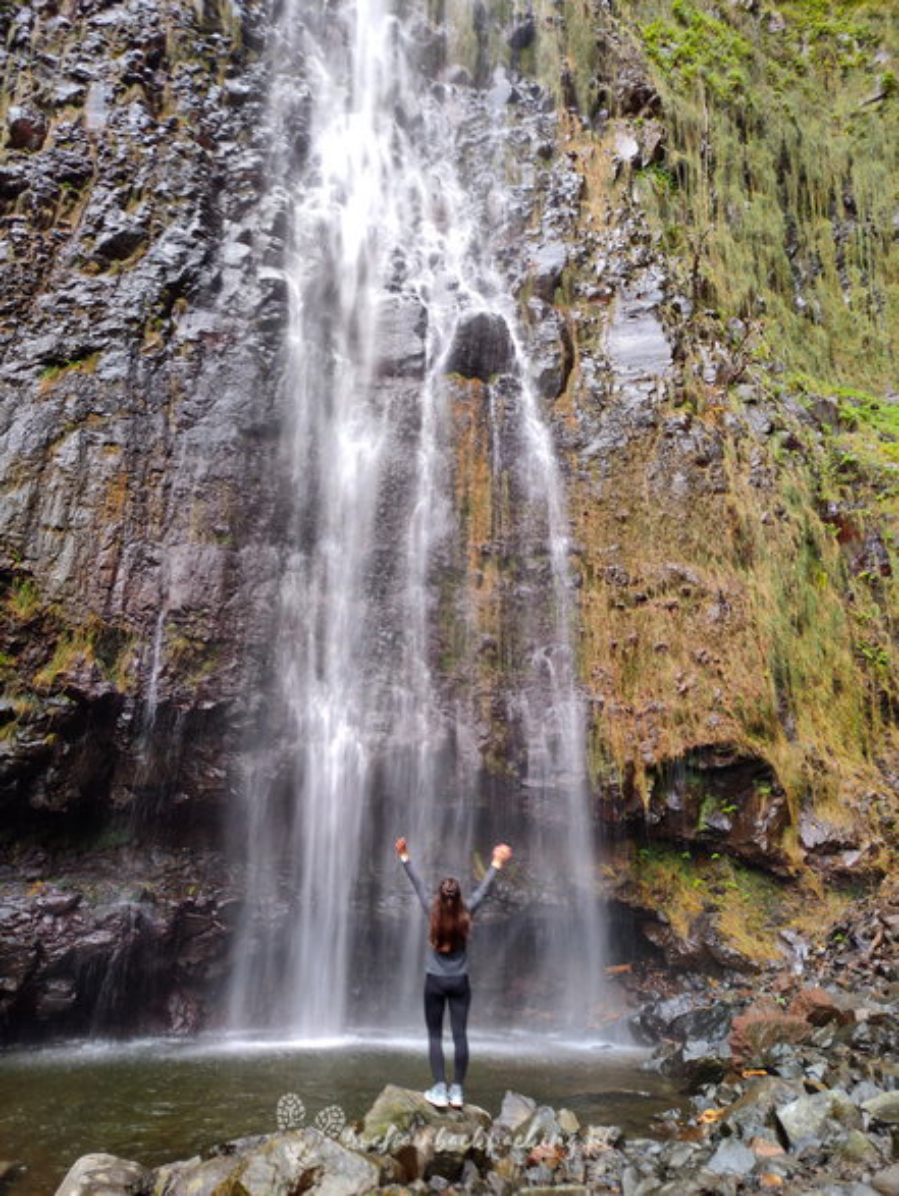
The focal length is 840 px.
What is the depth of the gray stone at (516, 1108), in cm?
601.4
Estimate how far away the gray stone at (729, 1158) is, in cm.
475.0
